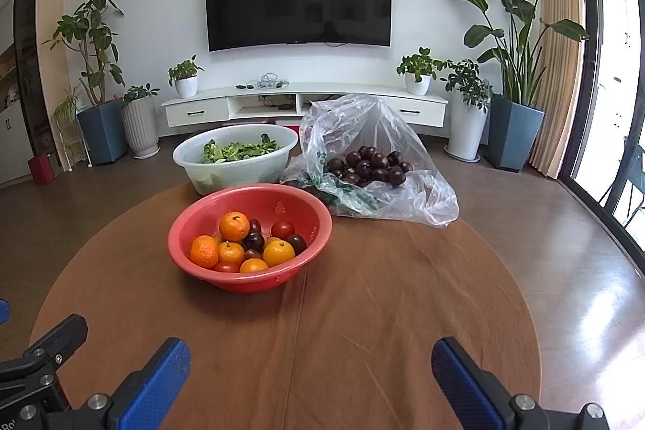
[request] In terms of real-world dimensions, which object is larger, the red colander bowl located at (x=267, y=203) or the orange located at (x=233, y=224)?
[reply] red colander bowl
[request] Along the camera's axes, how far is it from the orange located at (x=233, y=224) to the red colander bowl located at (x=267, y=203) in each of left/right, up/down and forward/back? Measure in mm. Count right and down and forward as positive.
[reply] (33, -37, 65)
